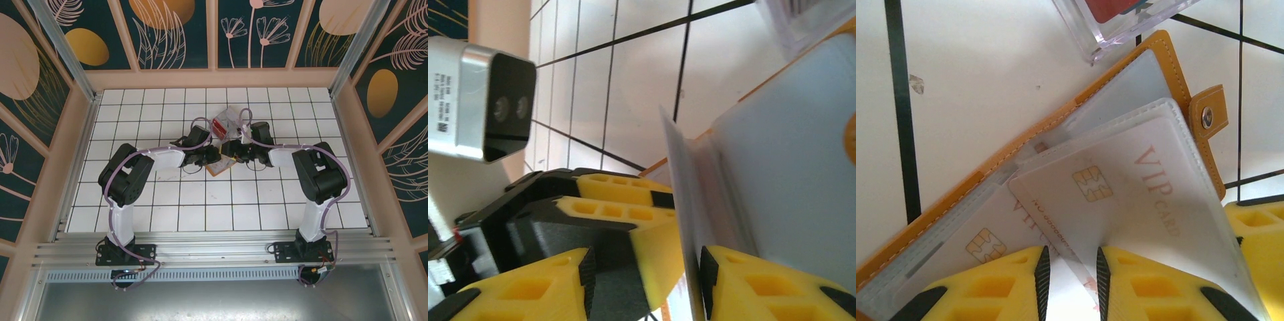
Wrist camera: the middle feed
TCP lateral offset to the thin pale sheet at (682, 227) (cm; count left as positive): -1.2
